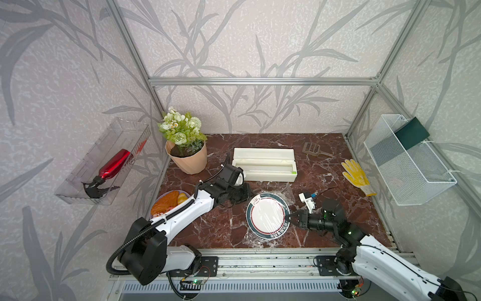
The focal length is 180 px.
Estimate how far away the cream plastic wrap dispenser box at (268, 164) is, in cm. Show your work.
Endpoints: (239, 164), (297, 164)
Physical span ≈ 30.8 cm
Span in pixels = 297 - 239 = 58 px
Distance from the camera = focal length * physical span / span in pixels = 180 * 30.8 / 58 = 95.6 cm
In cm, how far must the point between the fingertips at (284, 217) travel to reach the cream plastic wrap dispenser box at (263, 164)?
30.4
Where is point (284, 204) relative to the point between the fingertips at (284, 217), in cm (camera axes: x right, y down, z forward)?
0.1, -4.8, 1.1
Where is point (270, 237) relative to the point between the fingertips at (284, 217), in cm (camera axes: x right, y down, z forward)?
-6.1, 6.2, -4.0
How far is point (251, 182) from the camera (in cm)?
100.5
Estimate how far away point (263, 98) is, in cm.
107.1
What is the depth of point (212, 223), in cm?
86.5
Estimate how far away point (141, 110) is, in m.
0.95
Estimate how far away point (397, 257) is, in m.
0.51
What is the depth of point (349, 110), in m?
1.13
